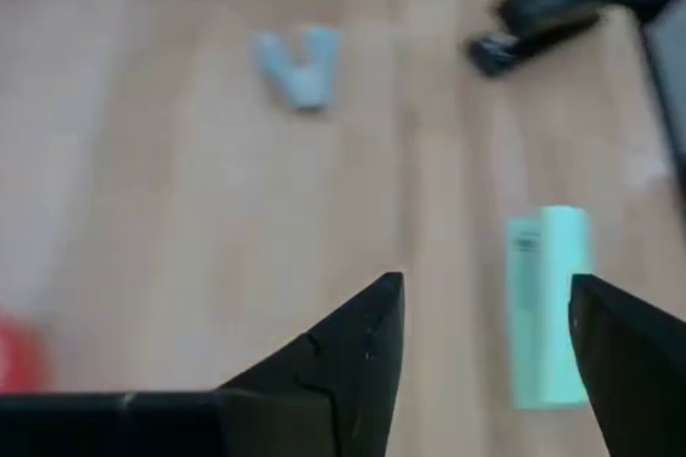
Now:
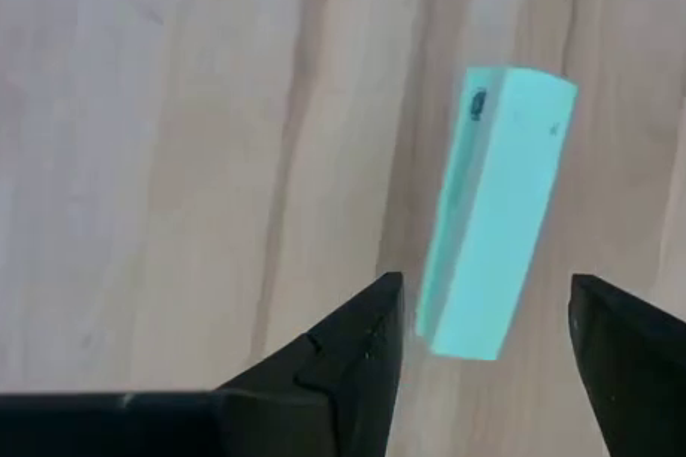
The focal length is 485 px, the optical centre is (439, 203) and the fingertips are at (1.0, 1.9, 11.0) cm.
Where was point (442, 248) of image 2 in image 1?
[523, 335]
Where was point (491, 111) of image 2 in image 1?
[539, 234]
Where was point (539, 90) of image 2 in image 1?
[564, 217]
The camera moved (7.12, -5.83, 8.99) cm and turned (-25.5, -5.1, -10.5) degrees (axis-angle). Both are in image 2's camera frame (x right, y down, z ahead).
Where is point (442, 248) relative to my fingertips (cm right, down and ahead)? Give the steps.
In image 1: (523, 335)
Lens distortion: small
Without the rotation = (523, 335) rotated by (25.5, 5.1, 10.5) degrees = (560, 134)
Shift in x = 560 - 442 = 118 px
Pixels from centre = 560 - 439 = 121 px
Depth = (focal length · move right - pixels from centre · move ahead) / shift = (485 · 7.12 - 121 · 8.99) / 118 = (3453.2 - 1087.79) / 118 = 2365.41 / 118 = 20.0 cm
Right of the camera = (x - centre x) · depth / focal length = (442 - 439) · 20.0 / 485 = 0.1 cm
Down from the camera = (y - centre y) · depth / focal length = (248 - 203) · 20.0 / 485 = 1.9 cm
Offset = (right, down, depth) - fingertips = (0.1, 1.9, 20.0) - (1.0, 1.9, 11.0) = (-0.9, 0.0, 9.0) cm
Between the fingers? no
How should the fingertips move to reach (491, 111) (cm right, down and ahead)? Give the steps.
In image 1: (539, 234)
Lens distortion: small
Without the rotation = (539, 234) rotated by (25.5, 5.1, 10.5) degrees = (607, 32)
Shift in x = 607 - 491 = 116 px
Pixels from centre = 607 - 439 = 168 px
Depth = (focal length · move right - pixels from centre · move ahead) / shift = (485 · 7.12 - 168 · 8.99) / 116 = (3453.2 - 1510.32) / 116 = 1942.88 / 116 = 16.7 cm
Right of the camera = (x - centre x) · depth / focal length = (491 - 439) · 16.7 / 485 = 1.8 cm
Down from the camera = (y - centre y) · depth / focal length = (111 - 203) · 16.7 / 485 = -3.2 cm
Offset = (right, down, depth) - fingertips = (1.8, -3.2, 16.7) - (1.0, 1.9, 11.0) = (0.8, -5.1, 5.7) cm
Between the fingers? no
